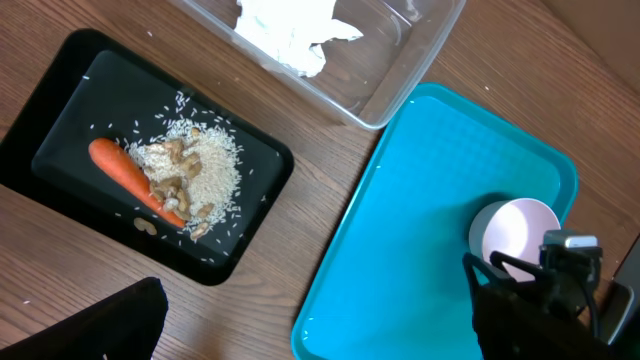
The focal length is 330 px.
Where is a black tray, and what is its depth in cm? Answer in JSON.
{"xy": [101, 89], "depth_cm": 36.9}
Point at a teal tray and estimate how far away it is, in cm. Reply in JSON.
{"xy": [456, 161], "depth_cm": 45.2}
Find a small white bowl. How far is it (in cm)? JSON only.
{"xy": [512, 223], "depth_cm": 46.8}
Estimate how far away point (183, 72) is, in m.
0.385
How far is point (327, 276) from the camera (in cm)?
43.3
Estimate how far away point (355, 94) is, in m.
0.421
